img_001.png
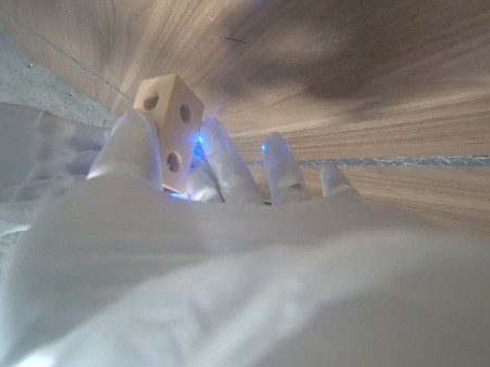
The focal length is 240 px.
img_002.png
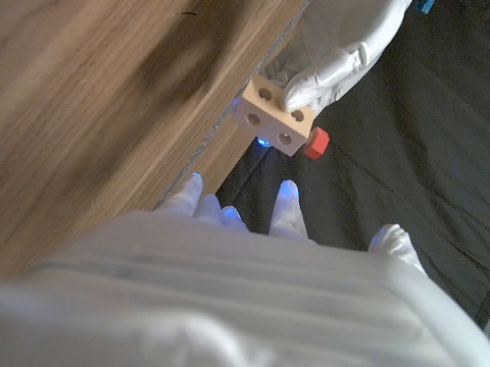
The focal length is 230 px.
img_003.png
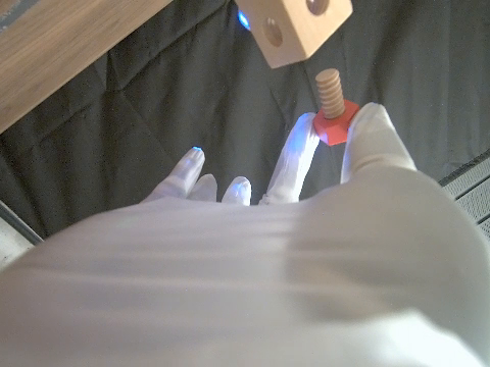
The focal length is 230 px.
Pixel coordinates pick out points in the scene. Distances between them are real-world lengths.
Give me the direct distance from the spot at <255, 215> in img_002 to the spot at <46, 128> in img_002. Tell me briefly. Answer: Approximately 518 mm.
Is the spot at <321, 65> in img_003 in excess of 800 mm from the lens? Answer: No
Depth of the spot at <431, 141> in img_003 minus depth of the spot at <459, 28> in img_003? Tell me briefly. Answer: Roughly 109 mm farther from the camera.
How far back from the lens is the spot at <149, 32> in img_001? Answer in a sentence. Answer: I'd estimate 261 mm.
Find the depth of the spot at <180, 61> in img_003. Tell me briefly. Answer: Somewhere near 485 mm.
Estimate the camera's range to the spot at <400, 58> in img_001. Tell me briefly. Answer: Looks like 154 mm.
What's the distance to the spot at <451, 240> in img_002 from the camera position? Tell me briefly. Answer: Depth: 616 mm.
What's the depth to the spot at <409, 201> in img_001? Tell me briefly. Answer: Roughly 321 mm.
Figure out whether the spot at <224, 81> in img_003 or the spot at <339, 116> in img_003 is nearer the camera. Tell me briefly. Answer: Closer: the spot at <339, 116> in img_003
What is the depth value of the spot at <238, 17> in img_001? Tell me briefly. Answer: 188 mm.
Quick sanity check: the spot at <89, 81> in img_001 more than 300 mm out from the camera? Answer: Yes
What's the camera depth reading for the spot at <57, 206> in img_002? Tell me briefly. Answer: Looks like 237 mm.
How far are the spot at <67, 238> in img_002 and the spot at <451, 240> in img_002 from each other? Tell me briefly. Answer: About 889 mm.
